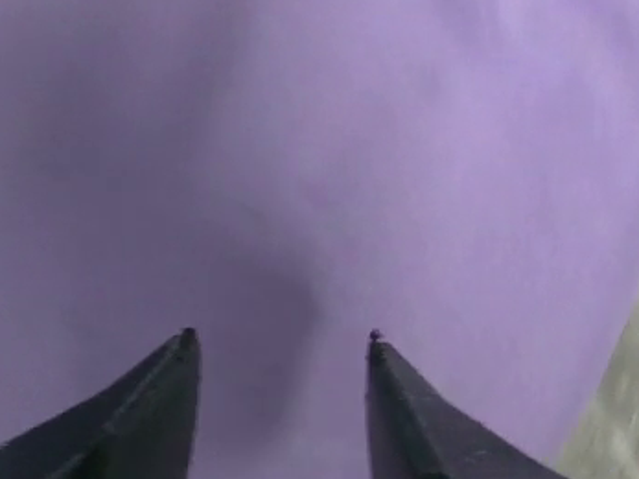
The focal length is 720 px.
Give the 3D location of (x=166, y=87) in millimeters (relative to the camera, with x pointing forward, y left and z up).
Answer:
(192, 41, 40)

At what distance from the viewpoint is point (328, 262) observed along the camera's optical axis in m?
0.21

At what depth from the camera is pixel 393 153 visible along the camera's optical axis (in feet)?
0.72

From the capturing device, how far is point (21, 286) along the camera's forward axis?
18.1 cm

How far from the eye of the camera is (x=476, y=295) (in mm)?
234

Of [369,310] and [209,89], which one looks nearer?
[209,89]

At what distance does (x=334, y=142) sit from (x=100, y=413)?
0.424ft

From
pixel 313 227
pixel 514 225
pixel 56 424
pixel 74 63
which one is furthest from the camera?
pixel 514 225

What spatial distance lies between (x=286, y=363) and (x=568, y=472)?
11.8 centimetres

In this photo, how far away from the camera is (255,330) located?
0.20 metres

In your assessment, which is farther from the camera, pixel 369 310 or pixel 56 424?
pixel 369 310

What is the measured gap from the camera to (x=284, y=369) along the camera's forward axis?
20.9cm

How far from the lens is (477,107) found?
0.755ft

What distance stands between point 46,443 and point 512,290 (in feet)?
0.59

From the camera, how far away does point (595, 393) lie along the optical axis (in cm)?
25.7

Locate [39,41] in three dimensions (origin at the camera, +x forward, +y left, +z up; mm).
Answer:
(180, 70, 49)

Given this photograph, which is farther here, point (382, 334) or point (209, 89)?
point (382, 334)

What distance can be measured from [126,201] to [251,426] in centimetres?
7.3

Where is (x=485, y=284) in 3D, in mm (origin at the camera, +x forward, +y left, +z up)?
(235, -54, -15)

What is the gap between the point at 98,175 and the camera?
7.35 inches

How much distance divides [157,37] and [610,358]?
188 millimetres

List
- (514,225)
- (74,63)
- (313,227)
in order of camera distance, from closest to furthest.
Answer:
(74,63) < (313,227) < (514,225)

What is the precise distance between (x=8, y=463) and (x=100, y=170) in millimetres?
116
